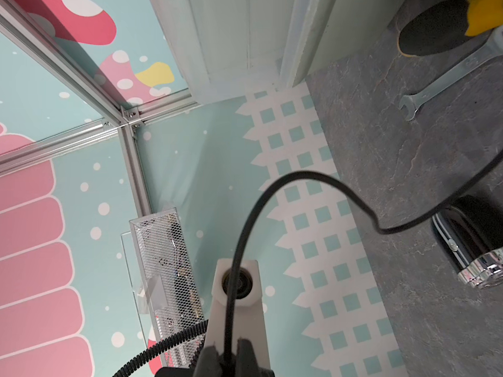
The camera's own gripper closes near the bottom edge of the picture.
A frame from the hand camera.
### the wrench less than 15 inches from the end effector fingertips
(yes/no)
yes

